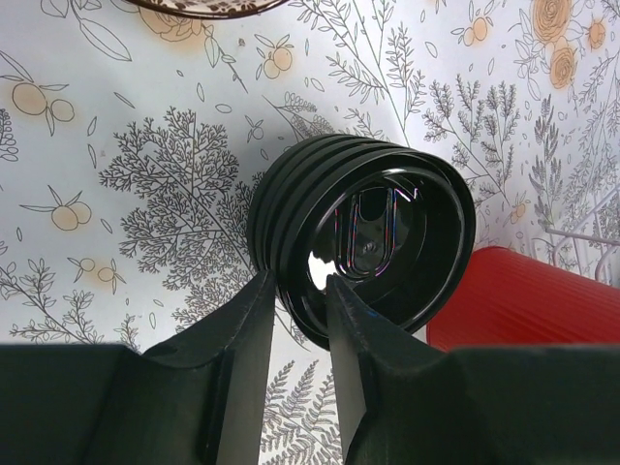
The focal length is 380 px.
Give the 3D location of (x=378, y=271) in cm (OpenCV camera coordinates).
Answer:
(3.7, 1.7, 18.4)

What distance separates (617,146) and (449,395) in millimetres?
404

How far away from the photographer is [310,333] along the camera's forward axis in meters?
0.16

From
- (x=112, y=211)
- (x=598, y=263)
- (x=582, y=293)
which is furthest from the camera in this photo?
(x=598, y=263)

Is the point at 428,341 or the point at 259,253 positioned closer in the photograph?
the point at 259,253

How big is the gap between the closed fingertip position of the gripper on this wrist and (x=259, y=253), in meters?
0.03

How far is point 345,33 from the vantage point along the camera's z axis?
0.19 meters

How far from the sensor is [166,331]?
19.4cm

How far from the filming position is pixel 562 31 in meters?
0.26

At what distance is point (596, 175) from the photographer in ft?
1.07

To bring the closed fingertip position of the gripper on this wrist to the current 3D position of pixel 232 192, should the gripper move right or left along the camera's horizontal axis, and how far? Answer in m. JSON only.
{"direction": "left", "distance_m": 0.033}

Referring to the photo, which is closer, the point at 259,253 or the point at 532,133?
the point at 259,253

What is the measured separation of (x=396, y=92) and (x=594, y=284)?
6.60 inches

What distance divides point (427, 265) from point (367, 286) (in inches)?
1.23

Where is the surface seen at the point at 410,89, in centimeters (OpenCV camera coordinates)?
(6.2, -8.4, 21.7)

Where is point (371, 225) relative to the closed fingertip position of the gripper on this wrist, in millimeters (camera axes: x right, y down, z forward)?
(33, -23, 24)

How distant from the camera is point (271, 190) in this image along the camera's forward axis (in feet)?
0.53

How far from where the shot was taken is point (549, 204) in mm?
307

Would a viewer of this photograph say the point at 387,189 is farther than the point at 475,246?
No

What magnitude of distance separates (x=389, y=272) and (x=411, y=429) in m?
0.15

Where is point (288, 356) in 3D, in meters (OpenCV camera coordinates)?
(-0.009, 0.074, 0.234)

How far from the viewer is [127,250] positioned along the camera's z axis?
0.572 ft

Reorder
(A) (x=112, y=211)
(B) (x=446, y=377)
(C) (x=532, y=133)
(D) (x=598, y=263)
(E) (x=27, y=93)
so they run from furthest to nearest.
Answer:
(D) (x=598, y=263), (C) (x=532, y=133), (A) (x=112, y=211), (E) (x=27, y=93), (B) (x=446, y=377)

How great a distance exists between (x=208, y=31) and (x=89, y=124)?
0.06m

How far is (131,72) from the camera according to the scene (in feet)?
0.51

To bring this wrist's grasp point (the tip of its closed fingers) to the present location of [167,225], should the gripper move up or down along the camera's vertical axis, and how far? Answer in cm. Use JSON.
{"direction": "up", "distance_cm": 2.3}

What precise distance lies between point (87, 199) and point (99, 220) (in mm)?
10
